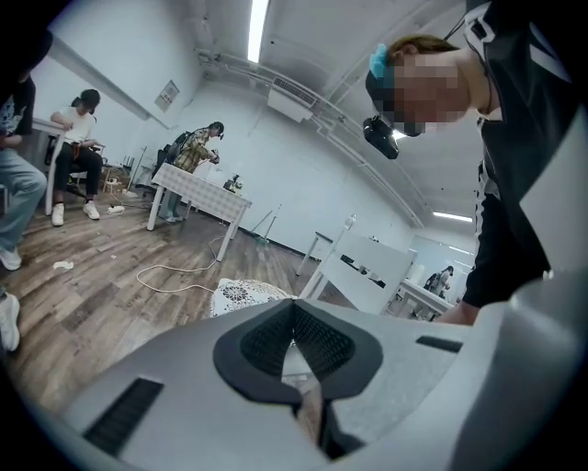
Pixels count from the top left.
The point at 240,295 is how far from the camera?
44 cm
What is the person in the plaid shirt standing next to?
The person in the plaid shirt is standing next to a table with a light cover on it.
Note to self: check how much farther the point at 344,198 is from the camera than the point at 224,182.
166 cm
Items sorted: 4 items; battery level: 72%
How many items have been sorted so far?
So far, 4 items have been sorted.
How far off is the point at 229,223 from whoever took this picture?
310 cm
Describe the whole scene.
This is a tilted, wide-angle view of a bright room with white walls, a wood-look floor and several tables. A few people are sitting or standing around the room, and one person in dark clothing with a blurred face leans in close on the right. Dark gripper jaws are in the foreground, and a white cable runs across the floor.
